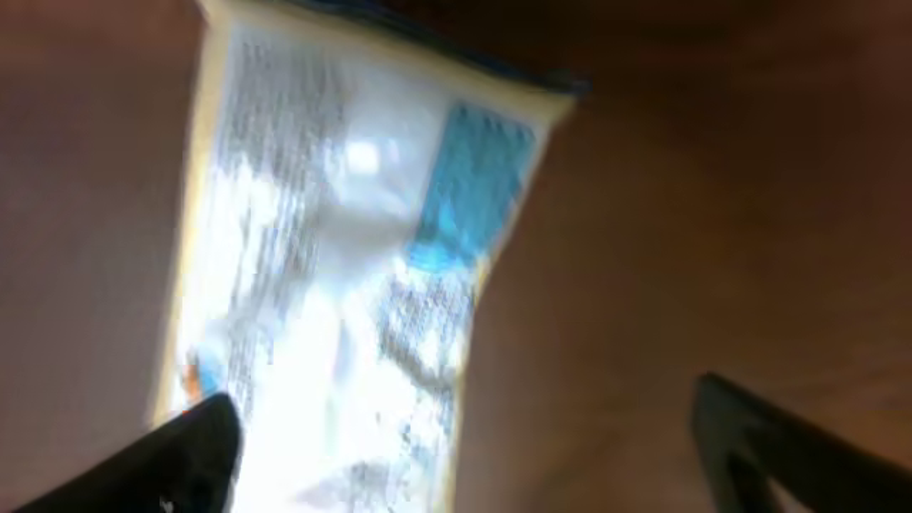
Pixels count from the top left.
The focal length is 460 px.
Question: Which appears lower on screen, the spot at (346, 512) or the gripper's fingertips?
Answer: The spot at (346, 512).

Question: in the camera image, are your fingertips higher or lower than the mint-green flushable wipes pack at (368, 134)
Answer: Lower.

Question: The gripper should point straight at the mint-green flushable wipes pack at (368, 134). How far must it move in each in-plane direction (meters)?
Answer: left 0.033, up 0.039

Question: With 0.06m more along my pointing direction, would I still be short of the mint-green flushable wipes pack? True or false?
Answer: True.

